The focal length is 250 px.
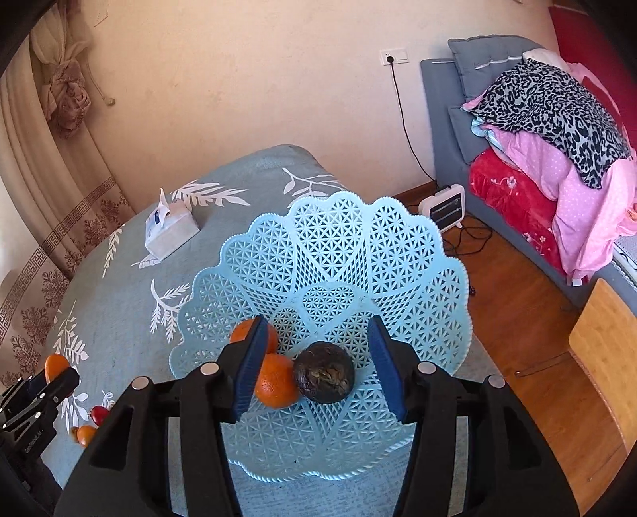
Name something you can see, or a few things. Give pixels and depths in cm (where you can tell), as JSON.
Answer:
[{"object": "floor", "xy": [494, 265], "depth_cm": 96.2}, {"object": "white socket", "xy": [393, 56]}]

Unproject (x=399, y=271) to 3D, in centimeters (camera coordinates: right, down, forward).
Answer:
(6.4, 0.7, 17.9)

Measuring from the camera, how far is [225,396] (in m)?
0.067

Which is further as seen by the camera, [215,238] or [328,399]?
[215,238]

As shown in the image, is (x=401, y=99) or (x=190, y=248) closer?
(x=190, y=248)

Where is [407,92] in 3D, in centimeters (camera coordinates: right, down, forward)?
(50.0, -91.9, 103.7)

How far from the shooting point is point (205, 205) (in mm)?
445

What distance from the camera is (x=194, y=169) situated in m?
1.010

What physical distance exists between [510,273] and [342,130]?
109.0cm

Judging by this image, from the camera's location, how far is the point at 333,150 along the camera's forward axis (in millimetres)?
1162

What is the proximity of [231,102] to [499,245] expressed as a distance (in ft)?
4.864

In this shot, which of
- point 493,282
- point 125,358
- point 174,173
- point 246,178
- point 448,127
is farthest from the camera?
point 448,127

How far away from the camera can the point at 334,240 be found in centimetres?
22.2

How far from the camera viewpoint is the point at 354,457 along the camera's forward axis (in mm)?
118

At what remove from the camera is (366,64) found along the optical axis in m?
0.905

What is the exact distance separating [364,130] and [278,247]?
3.803ft

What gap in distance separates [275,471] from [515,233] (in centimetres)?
132.1

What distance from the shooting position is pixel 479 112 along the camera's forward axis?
84.2cm
